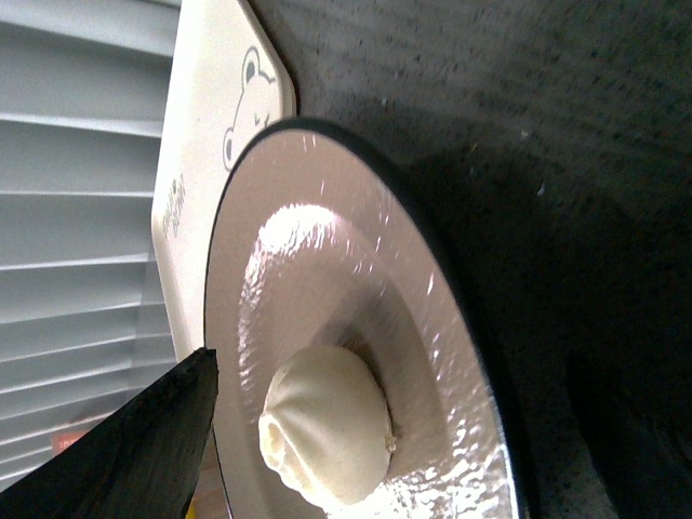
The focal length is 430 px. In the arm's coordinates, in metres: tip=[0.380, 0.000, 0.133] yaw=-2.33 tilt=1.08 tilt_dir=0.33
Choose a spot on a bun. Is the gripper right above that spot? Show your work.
Bun: at (325, 438)
Going straight down, the gripper lands at: (538, 330)
Error right in the image: about -0.039 m
Error up in the image: about -0.039 m
Image right, in the arm's axes = (cos(yaw), sin(yaw)) = (cos(-2.33), sin(-2.33)) = (-0.688, -0.725)
Image up, in the arm's axes = (-sin(yaw), cos(yaw)) = (0.725, -0.688)
Move = error right * image right + error up * image up = -0.039 * (-0.688, -0.725) + (-0.039) * (0.725, -0.688) = (-0.001, 0.055) m
Target = tip + move = (0.380, 0.000) + (-0.001, 0.055) = (0.379, 0.055) m
Distance to move = sqrt((-0.001)^2 + 0.055^2) = 0.055 m
Lined up (within 0.02 m)? 0.055 >= 0.02, so no
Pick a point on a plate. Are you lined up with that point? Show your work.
Plate: at (315, 261)
Going straight down, the gripper lands at: (538, 330)
Error right in the image: about -0.088 m
Error up in the image: about 0.014 m
Image right, in the arm's axes = (cos(yaw), sin(yaw)) = (cos(-2.33), sin(-2.33)) = (-0.688, -0.725)
Image up, in the arm's axes = (-sin(yaw), cos(yaw)) = (0.725, -0.688)
Move = error right * image right + error up * image up = -0.088 * (-0.688, -0.725) + 0.014 * (0.725, -0.688) = (0.071, 0.054) m
Target = tip + move = (0.380, 0.000) + (0.071, 0.054) = (0.451, 0.054) m
Distance to move = sqrt(0.071^2 + 0.054^2) = 0.089 m
Lined up (within 0.02 m)? 0.089 >= 0.02, so no
